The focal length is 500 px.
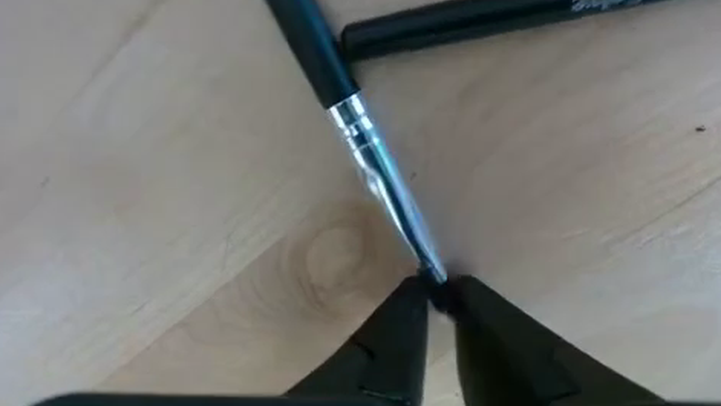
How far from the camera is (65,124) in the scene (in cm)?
9.3

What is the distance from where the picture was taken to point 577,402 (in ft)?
0.18

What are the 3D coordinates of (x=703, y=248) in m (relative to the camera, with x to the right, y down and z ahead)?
(0.060, 0.008, 0.082)

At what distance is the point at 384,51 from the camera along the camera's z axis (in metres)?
0.08

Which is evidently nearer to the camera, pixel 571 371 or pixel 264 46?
pixel 571 371

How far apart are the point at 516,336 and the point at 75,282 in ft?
0.29

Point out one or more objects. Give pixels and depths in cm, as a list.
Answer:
- silver ferrule (378, 178): 8.7 cm

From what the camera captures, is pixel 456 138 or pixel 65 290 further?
pixel 65 290

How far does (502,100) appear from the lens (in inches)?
3.13

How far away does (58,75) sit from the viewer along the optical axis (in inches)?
3.56

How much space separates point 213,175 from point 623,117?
71 millimetres

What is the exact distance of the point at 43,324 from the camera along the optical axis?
0.11m

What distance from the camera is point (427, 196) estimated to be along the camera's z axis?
3.43 inches

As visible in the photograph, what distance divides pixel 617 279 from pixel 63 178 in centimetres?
10.5

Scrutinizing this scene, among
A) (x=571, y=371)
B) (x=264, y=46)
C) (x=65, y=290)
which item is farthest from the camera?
(x=65, y=290)

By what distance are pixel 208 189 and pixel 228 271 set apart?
1.7 cm

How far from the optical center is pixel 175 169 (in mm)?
93

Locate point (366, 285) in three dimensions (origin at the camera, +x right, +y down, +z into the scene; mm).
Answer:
(1, 16, 95)
